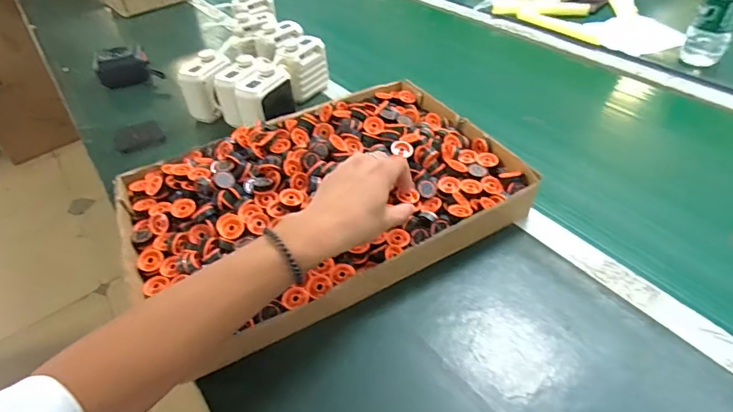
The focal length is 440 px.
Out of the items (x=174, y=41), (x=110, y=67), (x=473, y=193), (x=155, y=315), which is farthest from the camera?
(x=174, y=41)

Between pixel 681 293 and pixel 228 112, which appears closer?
pixel 681 293

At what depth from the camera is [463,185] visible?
546 mm

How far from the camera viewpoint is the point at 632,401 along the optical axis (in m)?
0.392

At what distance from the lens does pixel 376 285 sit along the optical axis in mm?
463

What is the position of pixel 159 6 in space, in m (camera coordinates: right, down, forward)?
(-0.595, -0.573, 1.263)

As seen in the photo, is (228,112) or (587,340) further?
(228,112)

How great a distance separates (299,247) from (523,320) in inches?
9.82

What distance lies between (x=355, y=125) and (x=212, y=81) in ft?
0.911

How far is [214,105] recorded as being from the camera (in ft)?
2.505

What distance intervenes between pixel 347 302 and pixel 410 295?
7.1cm

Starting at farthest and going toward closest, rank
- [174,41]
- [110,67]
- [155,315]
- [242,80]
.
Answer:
[174,41] > [110,67] > [242,80] > [155,315]

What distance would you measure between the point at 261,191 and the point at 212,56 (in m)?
0.368

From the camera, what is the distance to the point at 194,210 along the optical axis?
51.9 cm

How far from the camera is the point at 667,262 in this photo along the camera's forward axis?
22.01 inches

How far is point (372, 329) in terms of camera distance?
0.448 m

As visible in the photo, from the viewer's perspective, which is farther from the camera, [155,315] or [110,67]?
[110,67]

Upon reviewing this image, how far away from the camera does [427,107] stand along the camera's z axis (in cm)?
69.7

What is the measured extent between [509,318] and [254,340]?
0.846 feet

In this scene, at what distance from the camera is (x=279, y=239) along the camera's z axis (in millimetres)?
369

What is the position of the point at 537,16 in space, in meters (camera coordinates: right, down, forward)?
(0.383, -0.426, 0.985)

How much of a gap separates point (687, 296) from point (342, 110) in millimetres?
517

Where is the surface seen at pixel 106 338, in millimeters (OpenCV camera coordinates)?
(-188, 96, 317)
